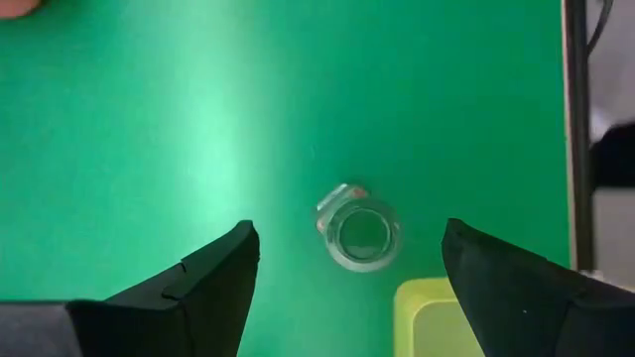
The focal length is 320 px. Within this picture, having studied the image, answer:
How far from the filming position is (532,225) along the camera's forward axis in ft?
0.998

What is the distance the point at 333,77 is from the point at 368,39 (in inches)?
1.90

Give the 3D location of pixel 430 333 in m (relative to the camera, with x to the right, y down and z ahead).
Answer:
(0.084, 0.116, 0.243)

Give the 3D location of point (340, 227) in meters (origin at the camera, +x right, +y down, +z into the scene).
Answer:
(0.018, 0.041, 0.289)

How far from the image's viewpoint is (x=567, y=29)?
0.995 ft

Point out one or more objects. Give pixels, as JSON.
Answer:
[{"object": "clear round jar", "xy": [362, 238]}]

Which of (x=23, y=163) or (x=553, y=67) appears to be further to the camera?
(x=553, y=67)

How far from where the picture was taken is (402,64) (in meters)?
0.294

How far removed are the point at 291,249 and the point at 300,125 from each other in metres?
0.111

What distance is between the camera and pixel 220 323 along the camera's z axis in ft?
0.244

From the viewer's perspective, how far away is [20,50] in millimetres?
269

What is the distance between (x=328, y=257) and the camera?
28.9 centimetres

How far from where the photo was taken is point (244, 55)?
283mm

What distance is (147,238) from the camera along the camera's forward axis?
27.8 cm

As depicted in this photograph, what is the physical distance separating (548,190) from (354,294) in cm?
21.1

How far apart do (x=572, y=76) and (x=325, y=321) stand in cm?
33.0

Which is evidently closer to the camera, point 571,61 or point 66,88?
point 66,88
